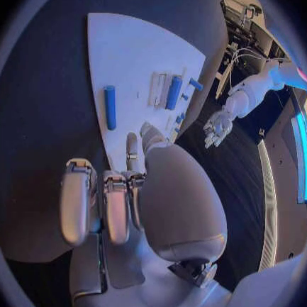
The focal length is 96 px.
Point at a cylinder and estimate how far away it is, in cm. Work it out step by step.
Pixel: (110, 107)
Edge pixels: (109, 85), (111, 130)
Span in pixels = √((111 − 109)² + (130 − 85)²) = 45 px
True span ≈ 5.3 cm
Distance from the camera = focal length × true span ÷ span in pixels = 96 × 5.3 ÷ 45 = 11.3 cm
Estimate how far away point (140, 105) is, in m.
0.174
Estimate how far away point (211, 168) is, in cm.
91.0
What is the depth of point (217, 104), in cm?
148.3
